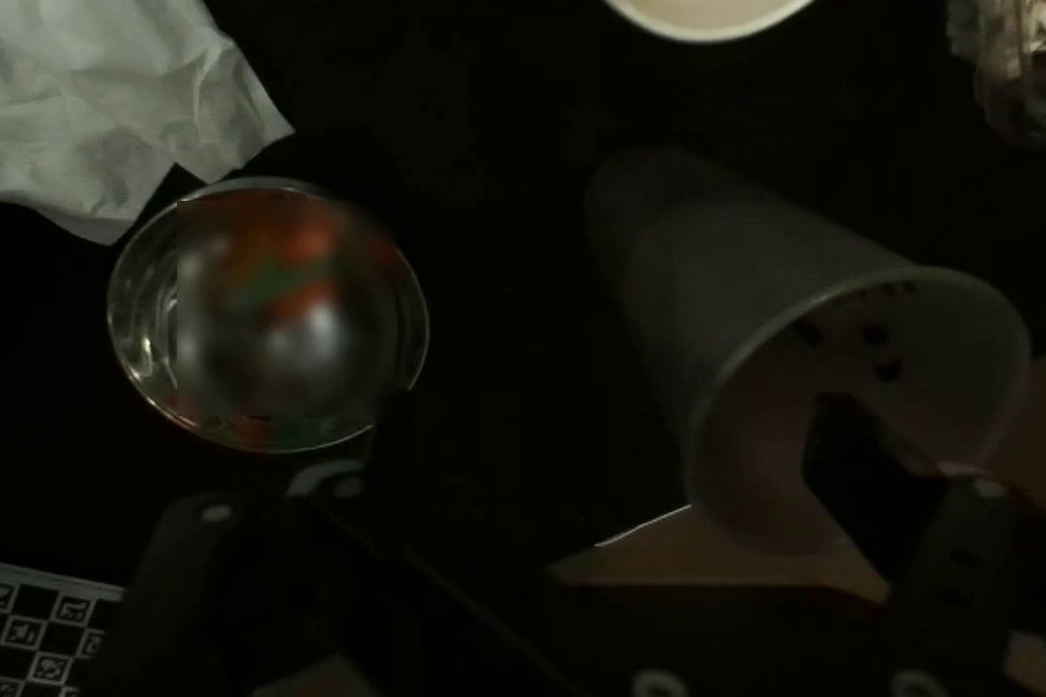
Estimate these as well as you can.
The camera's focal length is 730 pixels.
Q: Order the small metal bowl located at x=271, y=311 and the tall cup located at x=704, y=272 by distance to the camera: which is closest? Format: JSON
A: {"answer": "tall cup"}
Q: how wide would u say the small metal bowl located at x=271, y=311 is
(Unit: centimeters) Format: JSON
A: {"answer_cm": 11.8}
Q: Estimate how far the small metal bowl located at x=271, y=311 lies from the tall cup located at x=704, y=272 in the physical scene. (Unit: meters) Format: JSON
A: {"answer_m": 0.186}
